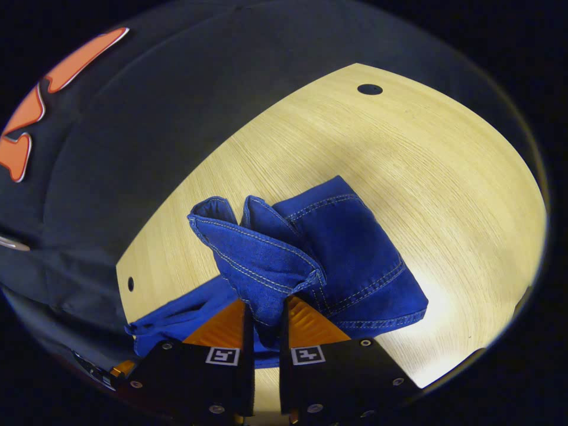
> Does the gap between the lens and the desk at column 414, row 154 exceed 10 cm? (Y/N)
Y
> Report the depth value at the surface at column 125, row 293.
Roughly 41.1 cm
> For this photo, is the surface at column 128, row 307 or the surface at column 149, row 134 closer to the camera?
The surface at column 149, row 134
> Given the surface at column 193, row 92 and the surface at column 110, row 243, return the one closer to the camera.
The surface at column 193, row 92
